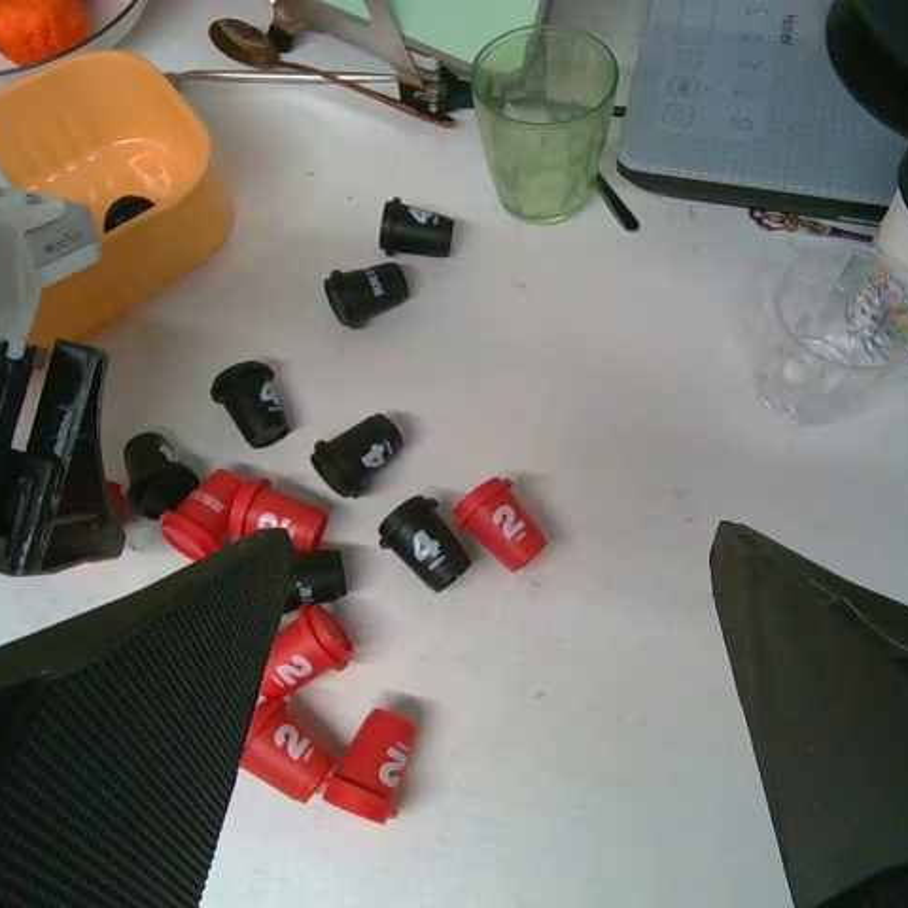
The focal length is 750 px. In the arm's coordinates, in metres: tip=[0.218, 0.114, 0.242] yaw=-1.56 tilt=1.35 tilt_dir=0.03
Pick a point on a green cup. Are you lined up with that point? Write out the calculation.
Green cup: pixel (543, 80)
Where the gripper would land if it went straight down: (527, 716)
Error right in the image ≈ 0.018 m
Error up in the image ≈ 0.363 m
Image right, in the arm's axes = (cos(yaw), sin(yaw)) = (cos(-1.56), sin(-1.56)) = (0.011, -1.000)
Image up, in the arm's axes = (-sin(yaw), cos(yaw)) = (1.000, 0.011)
Move = error right × image right + error up × image up = 0.018 × (0.011, -1.000) + 0.363 × (1.000, 0.011) = (0.363, -0.014) m
Target = tip + move = (0.218, 0.114) + (0.363, -0.014) = (0.581, 0.100) m
Distance to move = √(0.363² + (-0.014)²) = 0.363 m
Lined up (within 0.02 m)? 0.363 ≥ 0.02, so no
